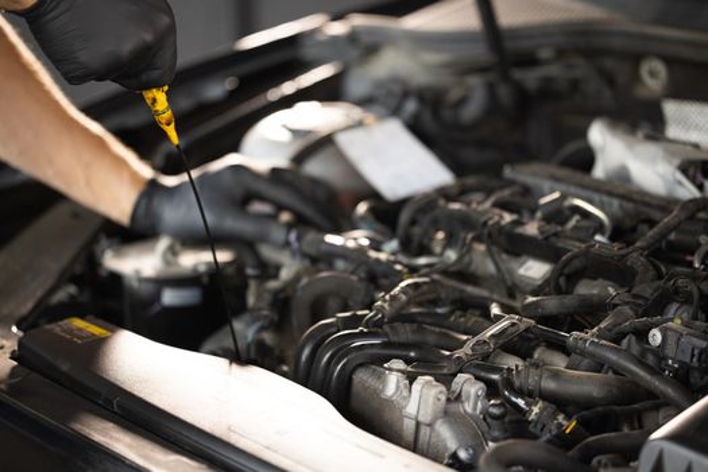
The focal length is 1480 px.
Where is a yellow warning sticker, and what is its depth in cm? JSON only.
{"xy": [80, 331], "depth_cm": 136.3}
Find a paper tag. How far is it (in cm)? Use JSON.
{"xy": [393, 159], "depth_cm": 178.5}
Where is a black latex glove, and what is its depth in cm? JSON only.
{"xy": [231, 204], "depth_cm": 163.3}
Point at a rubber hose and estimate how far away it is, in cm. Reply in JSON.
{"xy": [576, 387], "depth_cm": 119.7}
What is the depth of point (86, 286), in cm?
169.1
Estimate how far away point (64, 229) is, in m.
1.68
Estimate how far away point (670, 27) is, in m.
1.80
